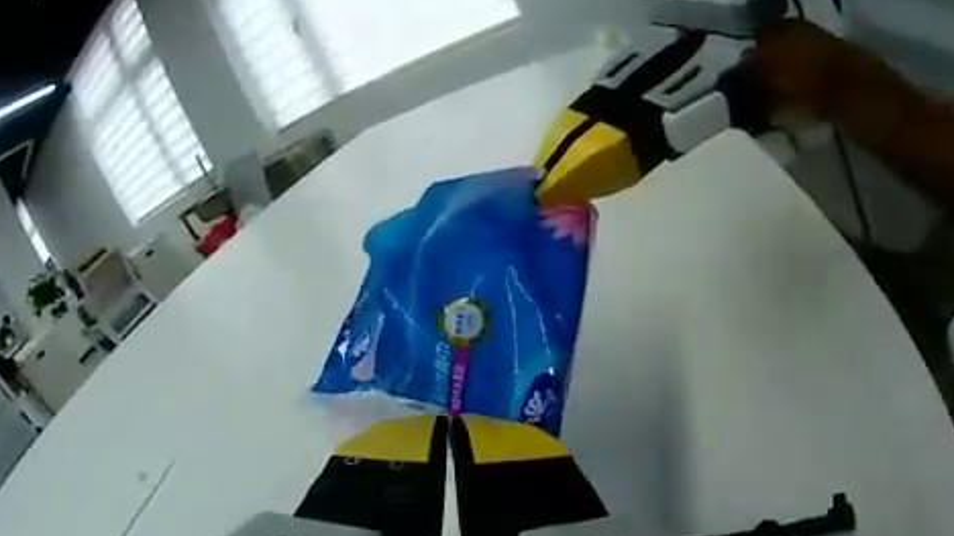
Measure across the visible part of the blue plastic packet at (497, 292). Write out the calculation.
True span ≈ 8.3 cm
Edges: (370, 270), (579, 307)
Span in pixels = √((579 − 370)² + (307 − 270)²) = 212 px
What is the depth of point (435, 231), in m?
0.171
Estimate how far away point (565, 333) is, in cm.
14.5
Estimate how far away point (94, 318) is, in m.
2.051
